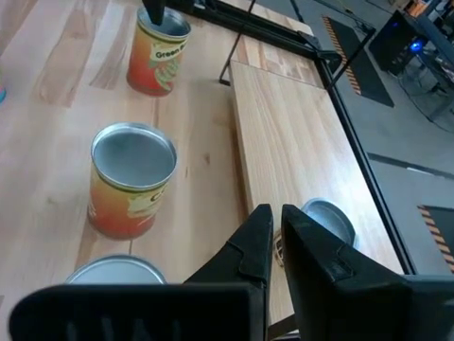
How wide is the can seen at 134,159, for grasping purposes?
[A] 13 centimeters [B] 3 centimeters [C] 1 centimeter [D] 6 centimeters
D
